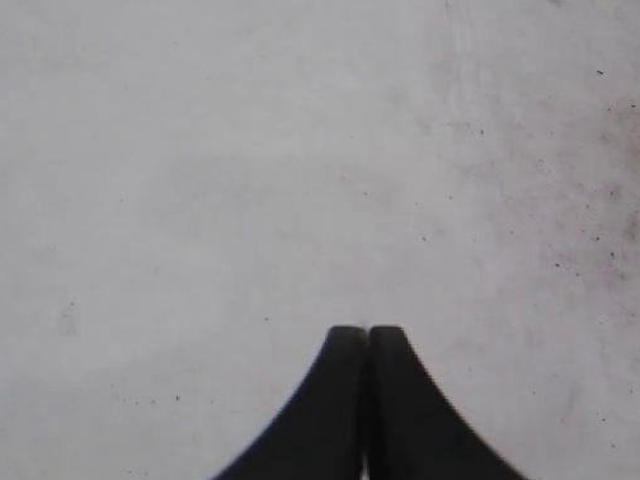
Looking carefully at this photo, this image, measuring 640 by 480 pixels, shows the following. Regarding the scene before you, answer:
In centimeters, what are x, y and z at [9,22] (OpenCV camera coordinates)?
(-11.6, -8.2, 23.9)

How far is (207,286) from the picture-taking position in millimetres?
198

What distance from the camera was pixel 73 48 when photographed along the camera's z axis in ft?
0.778

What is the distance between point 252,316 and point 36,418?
62mm

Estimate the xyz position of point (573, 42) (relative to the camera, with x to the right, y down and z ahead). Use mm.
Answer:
(121, -94, 290)

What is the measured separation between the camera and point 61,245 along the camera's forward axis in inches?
7.77

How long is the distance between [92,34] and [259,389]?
0.151 m

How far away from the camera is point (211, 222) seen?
20.9cm

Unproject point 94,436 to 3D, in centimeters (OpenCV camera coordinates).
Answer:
(-5.8, 5.1, 17.2)

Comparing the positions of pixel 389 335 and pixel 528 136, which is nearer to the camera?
pixel 389 335

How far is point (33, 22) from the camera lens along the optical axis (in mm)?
241

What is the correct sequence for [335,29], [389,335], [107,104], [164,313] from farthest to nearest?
[335,29]
[107,104]
[164,313]
[389,335]

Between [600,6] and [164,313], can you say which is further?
[600,6]

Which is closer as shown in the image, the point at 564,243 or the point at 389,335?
the point at 389,335

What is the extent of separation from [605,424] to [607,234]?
0.073 metres

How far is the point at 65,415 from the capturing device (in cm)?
17.4

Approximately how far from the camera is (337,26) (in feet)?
0.877

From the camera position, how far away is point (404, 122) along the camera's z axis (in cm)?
24.5

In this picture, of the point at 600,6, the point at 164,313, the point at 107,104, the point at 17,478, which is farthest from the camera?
the point at 600,6

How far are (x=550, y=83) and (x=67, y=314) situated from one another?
0.215 metres

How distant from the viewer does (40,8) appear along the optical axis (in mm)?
245

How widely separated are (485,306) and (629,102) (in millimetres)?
135

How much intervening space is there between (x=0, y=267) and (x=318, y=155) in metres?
0.107
